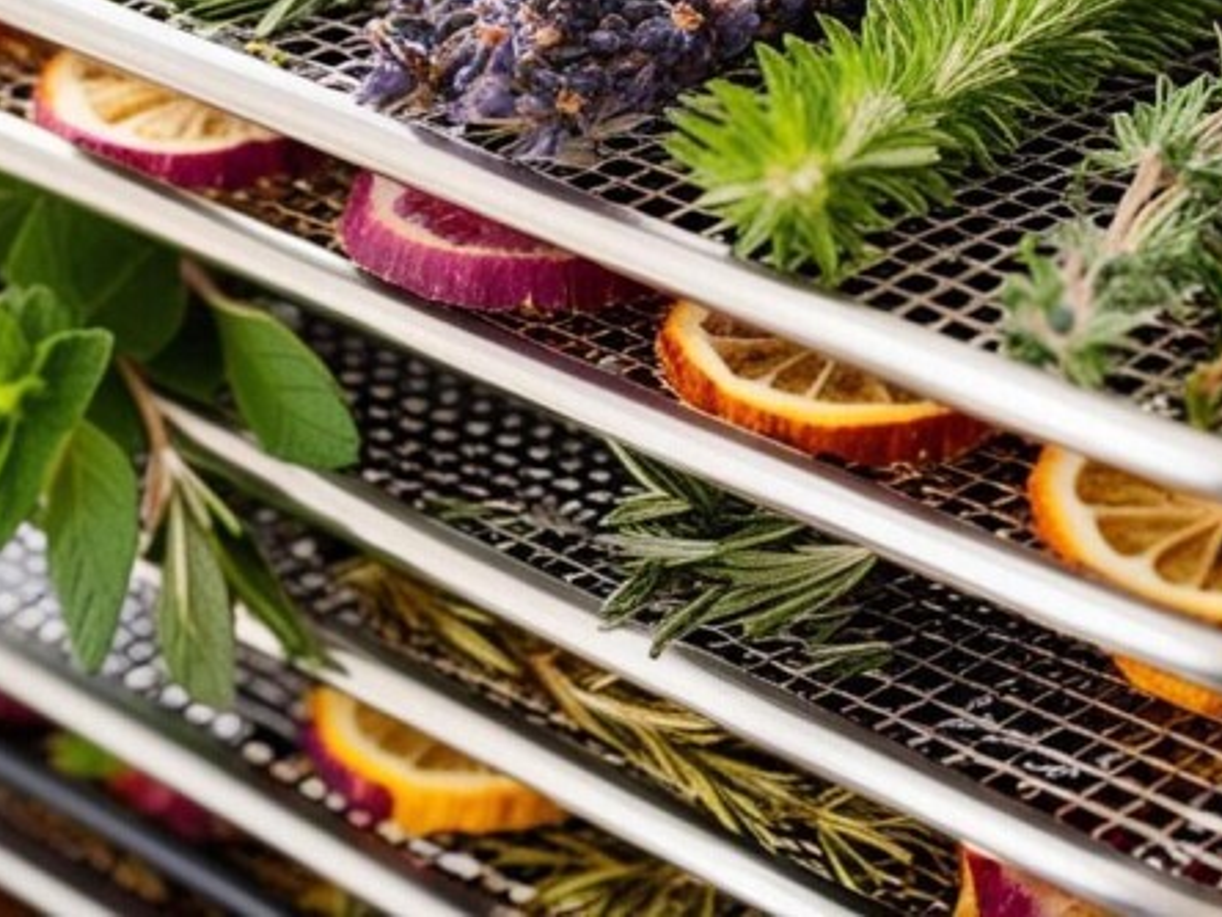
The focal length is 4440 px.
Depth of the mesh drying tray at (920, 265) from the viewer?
Estimated at 67.2 centimetres.

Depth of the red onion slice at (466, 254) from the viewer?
Looks like 69.3 centimetres.

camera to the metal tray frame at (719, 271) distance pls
I'd say 64.6 centimetres.

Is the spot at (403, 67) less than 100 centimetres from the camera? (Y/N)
Y.

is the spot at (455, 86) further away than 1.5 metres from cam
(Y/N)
N.

